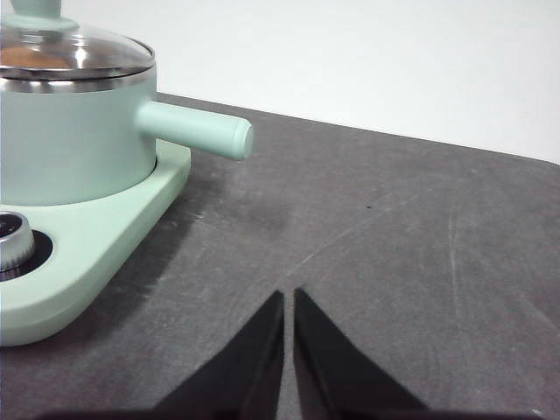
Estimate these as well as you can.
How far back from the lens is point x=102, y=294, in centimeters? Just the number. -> 28.7
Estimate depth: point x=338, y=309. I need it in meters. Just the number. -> 0.309
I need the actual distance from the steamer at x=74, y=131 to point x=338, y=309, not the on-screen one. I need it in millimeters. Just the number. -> 226
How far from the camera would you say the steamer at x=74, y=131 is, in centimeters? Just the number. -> 25.9
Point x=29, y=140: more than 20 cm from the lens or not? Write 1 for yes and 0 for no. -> 1
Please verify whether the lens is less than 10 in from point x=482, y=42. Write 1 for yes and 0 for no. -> 0
